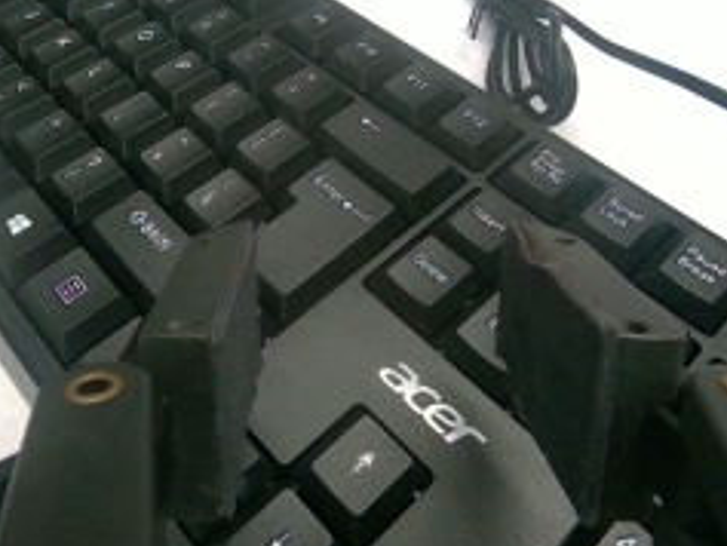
Prompt: So how much further back is pixel <87, 145> than pixel <4, 314>, then (centimeters)? Reply in plain English.
Response: My estimate is 2.3cm.

Prompt: So how much further back is the keyboard at <133, 56> than pixel <452, 228>, then (centimeters)? Reply in plain English.
Response: My estimate is 3.2cm.

Prompt: Need depth of pixel <633, 127> from the camera. [centimeters] Reply in plain English.
Response: The depth is 19.8cm.

Prompt: Can you tell if pixel <4, 35> is more than 8cm away from the camera? Write 1 for yes and 0 for no.
Response: 1

